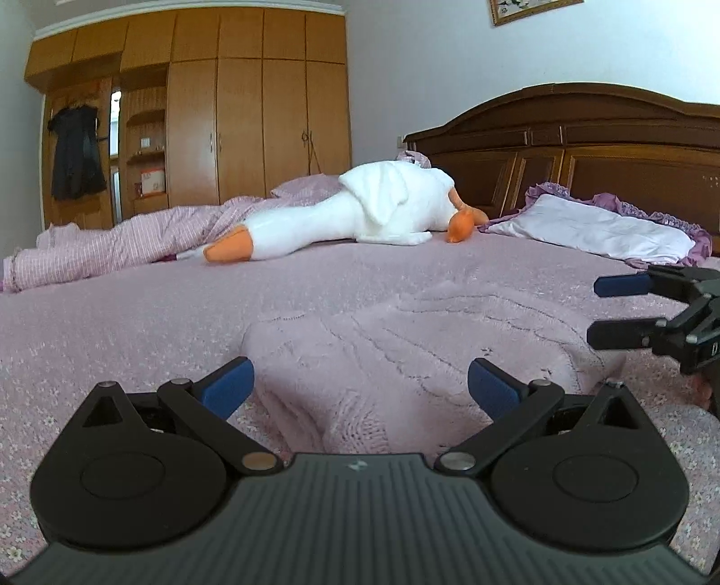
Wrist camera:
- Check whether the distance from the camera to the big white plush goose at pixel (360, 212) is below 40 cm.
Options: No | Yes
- No
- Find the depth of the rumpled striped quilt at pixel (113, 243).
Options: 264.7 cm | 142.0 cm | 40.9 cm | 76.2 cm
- 76.2 cm
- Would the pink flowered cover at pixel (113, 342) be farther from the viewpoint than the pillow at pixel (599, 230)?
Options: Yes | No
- No
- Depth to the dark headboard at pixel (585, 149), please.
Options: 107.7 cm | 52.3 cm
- 107.7 cm
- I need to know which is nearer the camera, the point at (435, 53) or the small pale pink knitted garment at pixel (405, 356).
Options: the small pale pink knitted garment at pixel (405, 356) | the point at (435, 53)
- the small pale pink knitted garment at pixel (405, 356)
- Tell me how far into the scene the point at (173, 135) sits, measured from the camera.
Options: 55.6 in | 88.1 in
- 88.1 in
